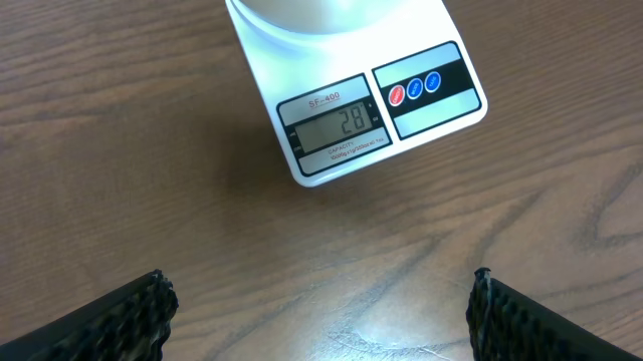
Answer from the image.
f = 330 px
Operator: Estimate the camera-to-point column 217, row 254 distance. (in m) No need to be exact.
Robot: 0.22 m
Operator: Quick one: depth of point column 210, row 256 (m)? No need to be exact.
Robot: 0.22 m
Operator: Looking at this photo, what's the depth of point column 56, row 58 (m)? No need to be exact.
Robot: 0.24 m
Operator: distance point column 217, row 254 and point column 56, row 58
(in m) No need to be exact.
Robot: 0.19 m
